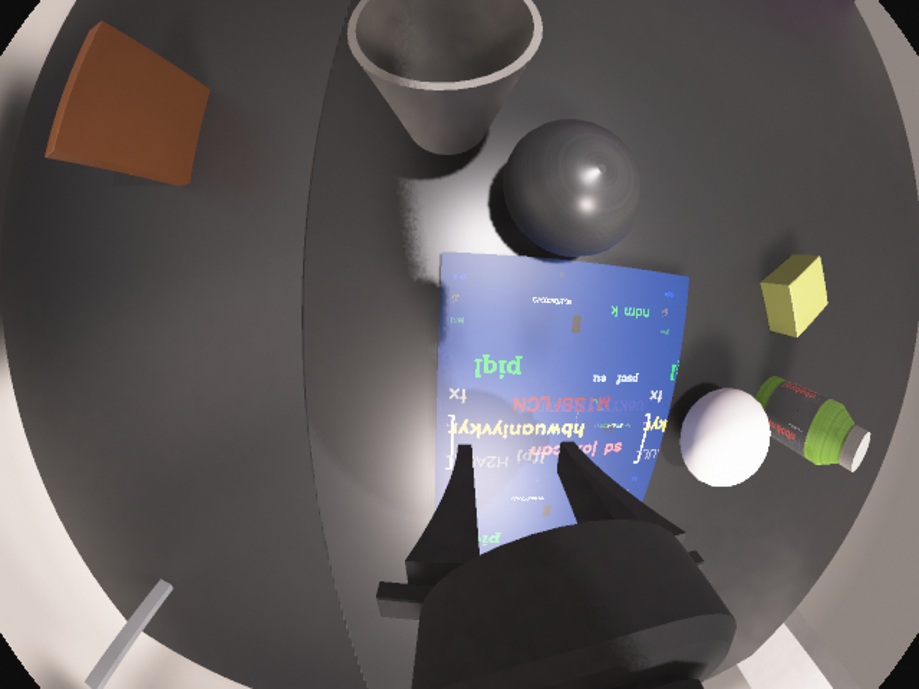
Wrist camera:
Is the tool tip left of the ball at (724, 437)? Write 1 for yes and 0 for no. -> 1
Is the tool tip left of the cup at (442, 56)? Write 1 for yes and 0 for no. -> 0
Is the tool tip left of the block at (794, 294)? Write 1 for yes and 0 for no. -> 1
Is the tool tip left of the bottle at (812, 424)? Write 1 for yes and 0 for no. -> 1
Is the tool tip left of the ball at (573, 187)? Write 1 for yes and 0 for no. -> 1
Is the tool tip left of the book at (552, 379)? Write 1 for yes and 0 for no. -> 1
